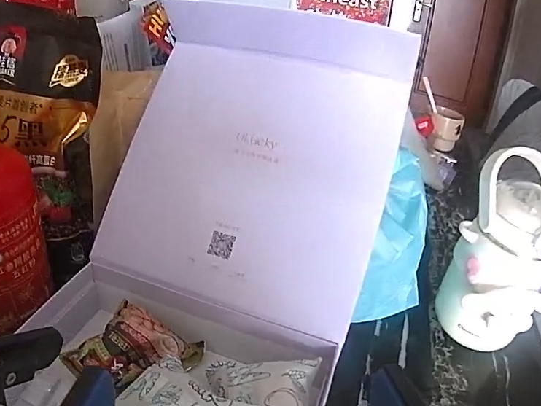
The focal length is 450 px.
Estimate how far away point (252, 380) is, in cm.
29.3
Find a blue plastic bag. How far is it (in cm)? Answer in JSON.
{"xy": [389, 291], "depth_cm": 41.0}
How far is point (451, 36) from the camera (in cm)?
321.6
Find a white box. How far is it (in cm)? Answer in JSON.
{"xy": [267, 136], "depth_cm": 35.7}
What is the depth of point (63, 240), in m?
0.42
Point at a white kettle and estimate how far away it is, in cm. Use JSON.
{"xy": [507, 251], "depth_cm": 33.7}
